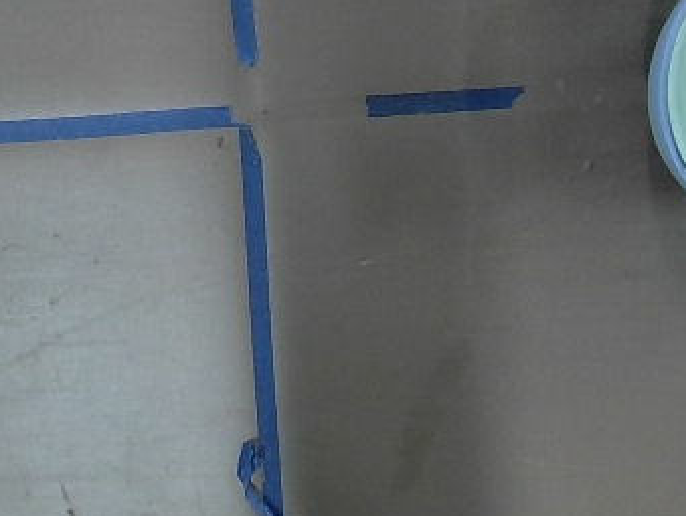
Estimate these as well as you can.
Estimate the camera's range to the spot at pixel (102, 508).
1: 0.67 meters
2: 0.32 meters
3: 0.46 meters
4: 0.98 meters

3

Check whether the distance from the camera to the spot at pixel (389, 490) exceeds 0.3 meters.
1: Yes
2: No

1

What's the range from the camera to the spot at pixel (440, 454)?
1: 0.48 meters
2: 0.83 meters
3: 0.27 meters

1

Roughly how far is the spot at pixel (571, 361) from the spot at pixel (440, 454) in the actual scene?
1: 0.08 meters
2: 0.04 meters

1

